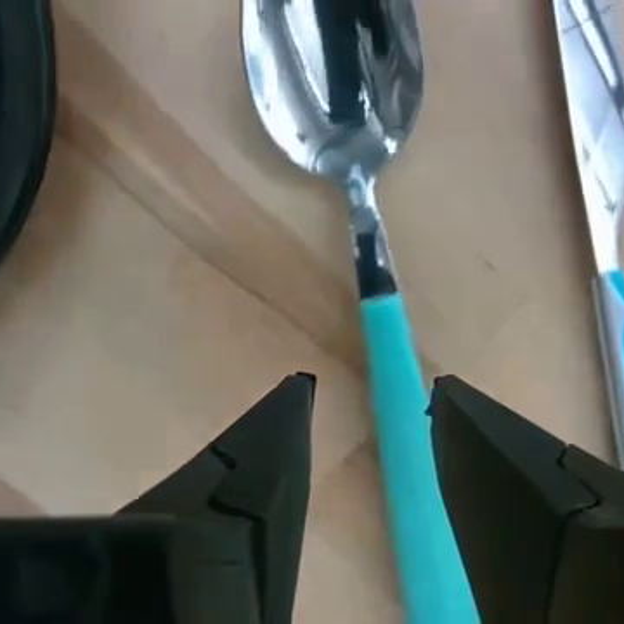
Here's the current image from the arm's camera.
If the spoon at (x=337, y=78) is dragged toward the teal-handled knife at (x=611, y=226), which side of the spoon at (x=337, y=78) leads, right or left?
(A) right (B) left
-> (A) right
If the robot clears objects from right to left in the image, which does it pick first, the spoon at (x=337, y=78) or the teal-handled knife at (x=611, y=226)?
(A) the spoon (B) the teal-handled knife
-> (B) the teal-handled knife
